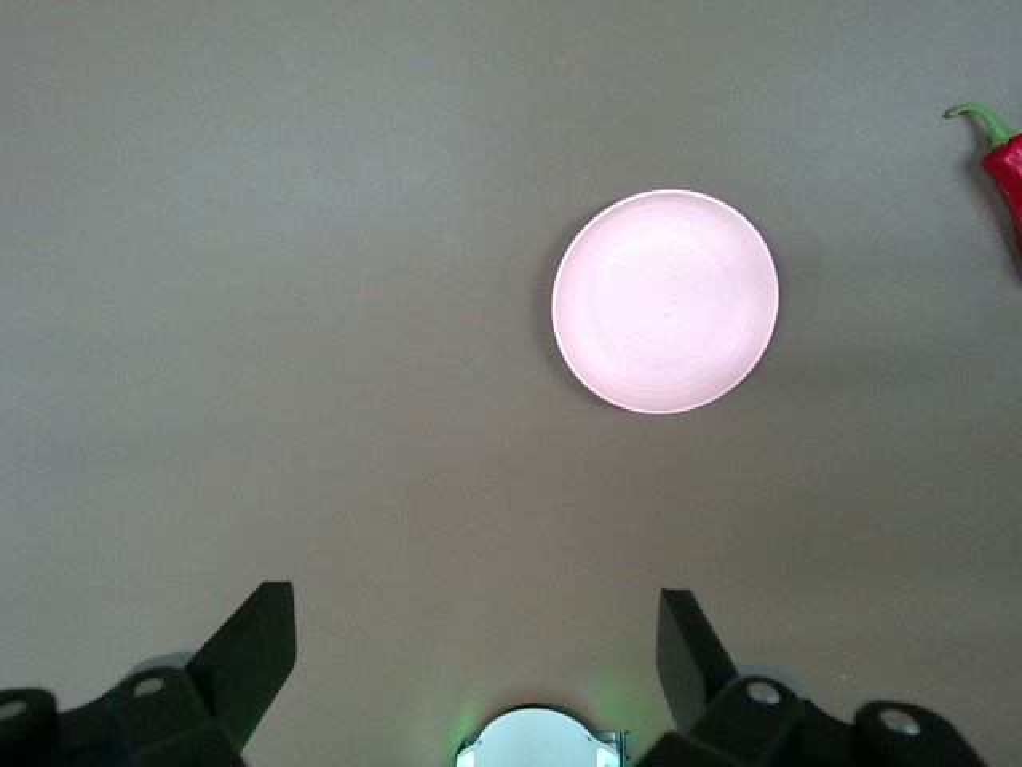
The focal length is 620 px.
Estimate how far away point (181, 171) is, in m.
0.565
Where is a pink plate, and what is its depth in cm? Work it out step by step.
Location: (666, 302)
Edges: (583, 383), (746, 220)
Size in the image = √((746 − 583)² + (383 − 220)²) = 231 px
Real size ≈ 19.9 cm
Distance from the camera = focal length × real size ÷ size in the image = 620 × 19.9 ÷ 231 = 53.4 cm
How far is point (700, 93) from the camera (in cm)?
52.3
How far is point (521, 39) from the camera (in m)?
0.520
